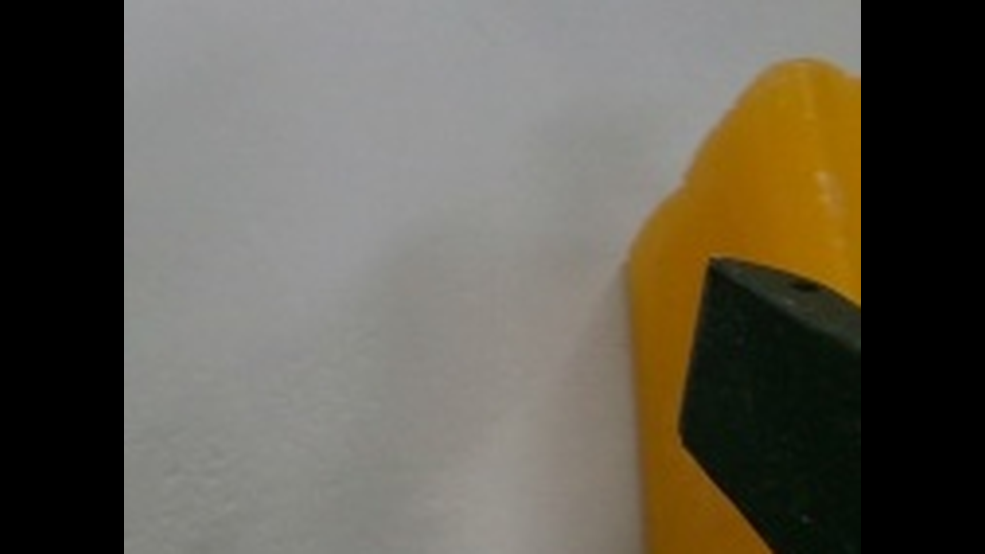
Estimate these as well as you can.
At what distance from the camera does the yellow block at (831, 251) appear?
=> Approximately 12.9 cm
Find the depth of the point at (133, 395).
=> Approximately 15.9 cm
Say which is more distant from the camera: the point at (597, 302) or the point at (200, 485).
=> The point at (597, 302)
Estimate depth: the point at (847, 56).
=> Approximately 24.5 cm
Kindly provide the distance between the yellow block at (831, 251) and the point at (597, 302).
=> Approximately 6.9 cm
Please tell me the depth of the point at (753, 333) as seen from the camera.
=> Approximately 10.0 cm
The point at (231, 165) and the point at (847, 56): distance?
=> Approximately 16.3 cm
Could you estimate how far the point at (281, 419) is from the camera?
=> Approximately 16.4 cm
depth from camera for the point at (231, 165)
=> Approximately 18.8 cm
